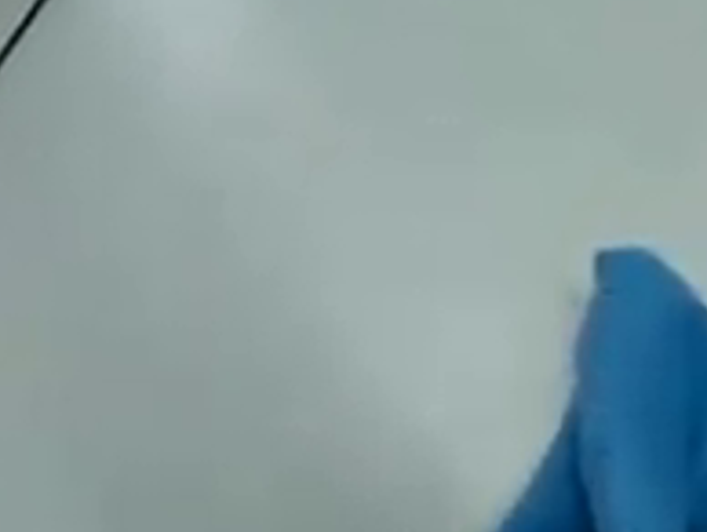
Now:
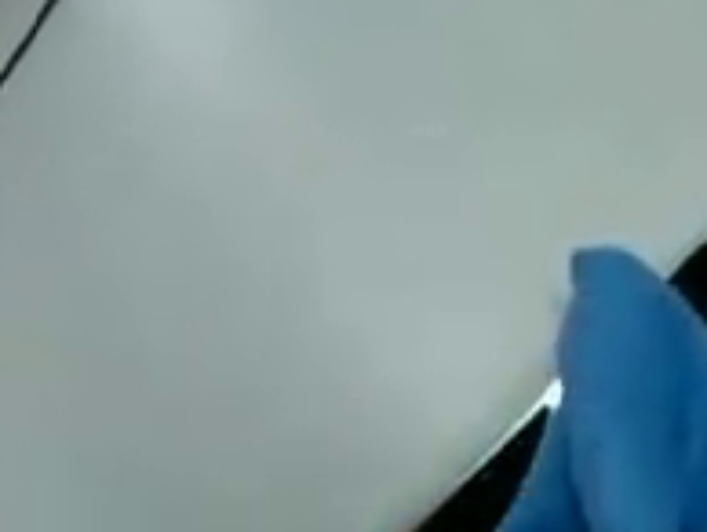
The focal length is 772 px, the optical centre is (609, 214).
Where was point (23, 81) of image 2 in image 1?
[22, 59]
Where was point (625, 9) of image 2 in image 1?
[648, 21]
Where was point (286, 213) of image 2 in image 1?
[294, 213]
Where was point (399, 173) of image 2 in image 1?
[413, 178]
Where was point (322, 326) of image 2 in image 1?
[330, 334]
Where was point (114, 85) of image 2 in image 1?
[116, 69]
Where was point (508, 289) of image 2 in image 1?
[525, 306]
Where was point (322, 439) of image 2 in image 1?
[329, 451]
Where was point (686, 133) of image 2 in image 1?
out of view
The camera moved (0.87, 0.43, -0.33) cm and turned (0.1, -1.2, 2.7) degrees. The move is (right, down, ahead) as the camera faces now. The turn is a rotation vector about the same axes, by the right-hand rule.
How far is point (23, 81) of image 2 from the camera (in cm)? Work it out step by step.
Match in image 1: (22, 59)
Lens distortion: too large to triangulate
Depth by eye ≈ 28.5 cm
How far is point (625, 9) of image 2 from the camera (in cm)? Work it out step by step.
Match in image 1: (648, 21)
Lens distortion: small
With the camera's turn undone = (648, 21) rotated by (-0.1, 1.2, -2.7) degrees = (655, 20)
Parallax in x = 655 - 625 = 30 px
Pixels from centre = 655 - 609 = 46 px
Depth = (focal length * move right - pixels from centre * move ahead) / parallax = (772 * 0.87 - 46 * (-0.33)) / 30 = (671.64 - (-15.18)) / 30 = 686.82 / 30 = 22.9 cm
